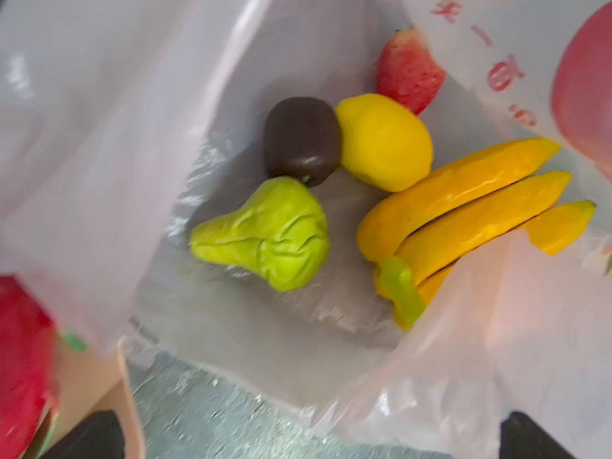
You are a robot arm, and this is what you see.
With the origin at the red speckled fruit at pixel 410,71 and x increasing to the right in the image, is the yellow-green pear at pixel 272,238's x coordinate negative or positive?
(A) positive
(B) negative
B
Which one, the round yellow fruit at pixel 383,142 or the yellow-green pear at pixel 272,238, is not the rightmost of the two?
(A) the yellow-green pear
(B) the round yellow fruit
A
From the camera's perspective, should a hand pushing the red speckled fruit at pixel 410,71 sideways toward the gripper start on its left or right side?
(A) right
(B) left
A
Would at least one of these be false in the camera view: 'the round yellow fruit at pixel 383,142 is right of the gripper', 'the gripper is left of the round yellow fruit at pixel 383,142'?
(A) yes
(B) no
B
